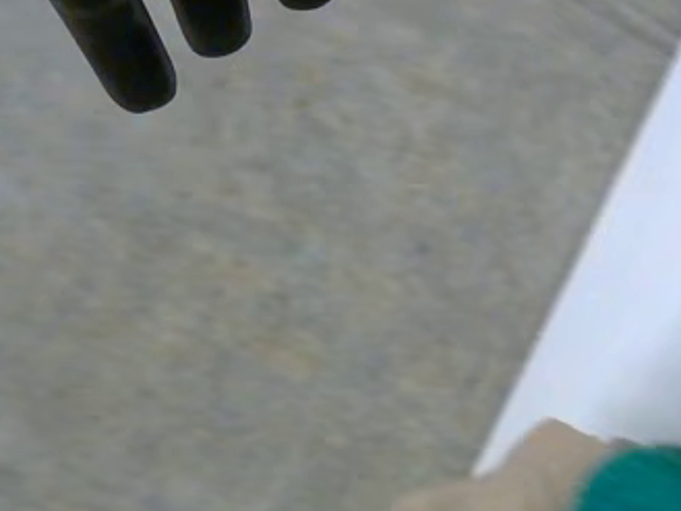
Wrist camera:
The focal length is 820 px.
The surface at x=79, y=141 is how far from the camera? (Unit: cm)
About 52.8 cm
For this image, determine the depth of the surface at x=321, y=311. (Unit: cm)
About 54.4 cm
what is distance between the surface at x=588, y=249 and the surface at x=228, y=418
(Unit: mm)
About 266 mm
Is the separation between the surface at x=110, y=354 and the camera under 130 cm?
Yep
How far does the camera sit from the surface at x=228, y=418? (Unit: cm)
About 54.4 cm
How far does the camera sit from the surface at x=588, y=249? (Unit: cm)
About 53.9 cm
